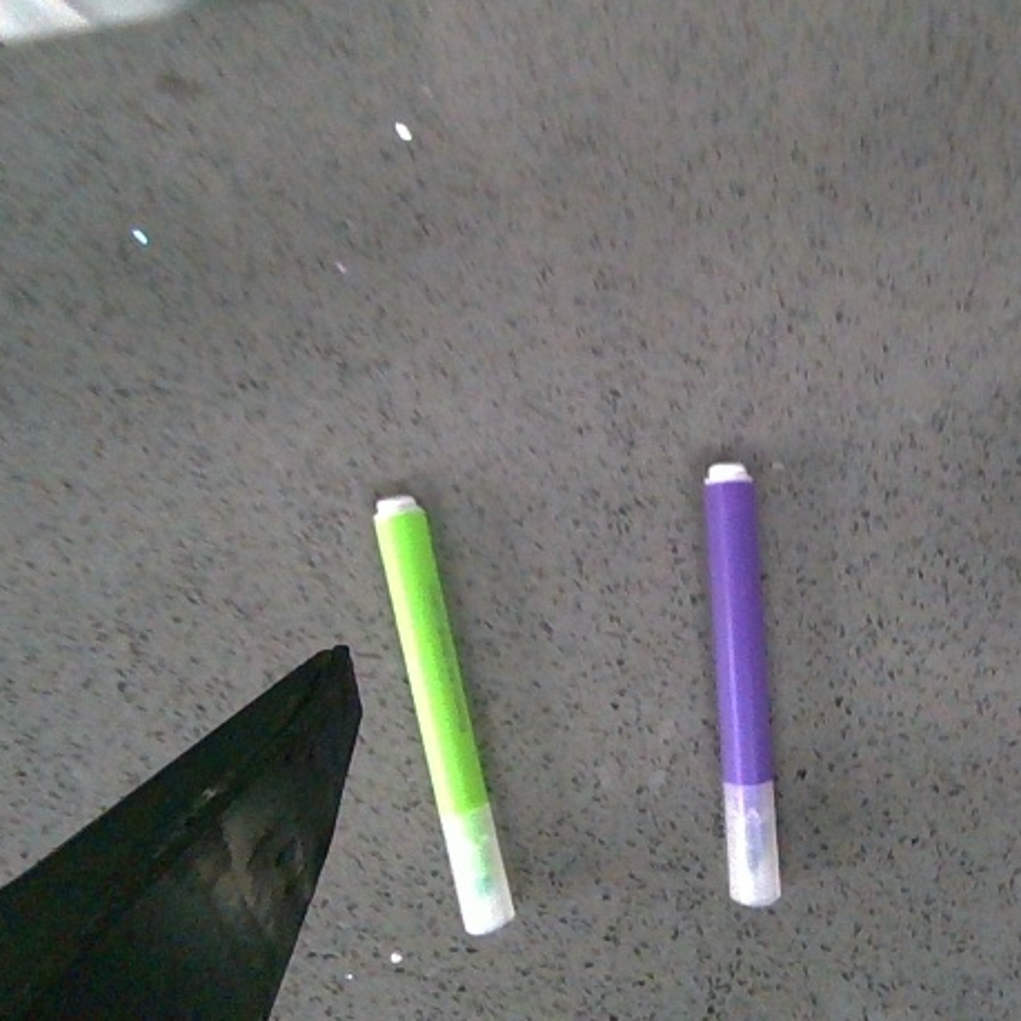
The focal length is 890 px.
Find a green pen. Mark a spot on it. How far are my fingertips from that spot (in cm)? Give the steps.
Where the fingertips would meet: pixel (705, 687), depth ≈ 10.2 cm
Green pen: pixel (401, 526), depth ≈ 27.2 cm
Ahead = object depth − fingertip depth = 27.2 − 10.2 = 17.0 cm
Right of the fingertips ≈ -7.8 cm
Down from the fingertips ≈ -1.3 cm
Distance = √(ahead² + right² + down²) = √(17.0² + (-7.8)² + (-1.3)²) = 18.7 cm
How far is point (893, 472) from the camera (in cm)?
28.6
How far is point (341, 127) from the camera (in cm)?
30.1
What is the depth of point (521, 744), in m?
0.276
